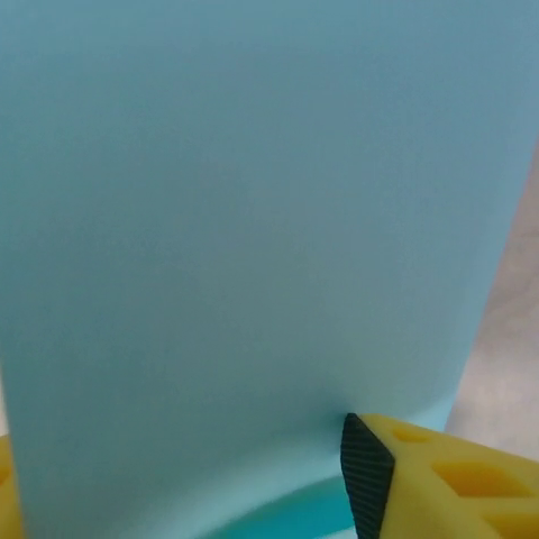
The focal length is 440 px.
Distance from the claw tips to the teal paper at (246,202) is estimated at 4.9 cm.
